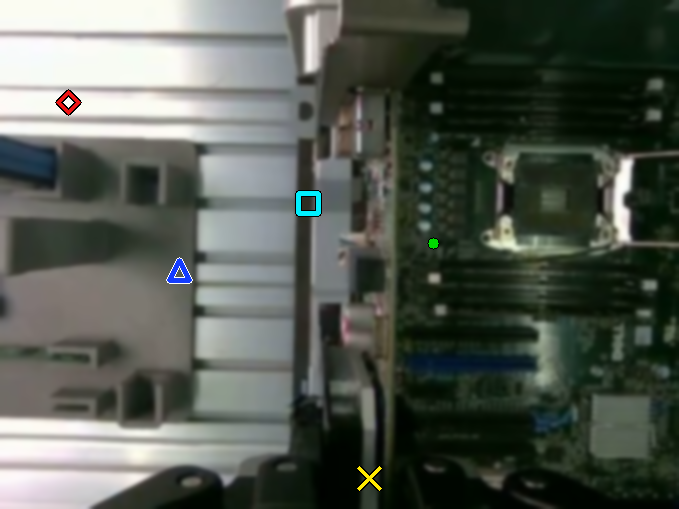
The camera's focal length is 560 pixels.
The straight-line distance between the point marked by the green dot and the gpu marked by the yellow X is 28.3 cm.
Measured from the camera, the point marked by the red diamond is 40.8 cm away.
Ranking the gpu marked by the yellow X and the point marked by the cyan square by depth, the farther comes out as the point marked by the cyan square.
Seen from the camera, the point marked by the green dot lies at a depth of 39.5 cm.
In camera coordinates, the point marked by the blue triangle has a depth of 40.8 cm.
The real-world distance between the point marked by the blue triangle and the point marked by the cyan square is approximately 10.7 cm.
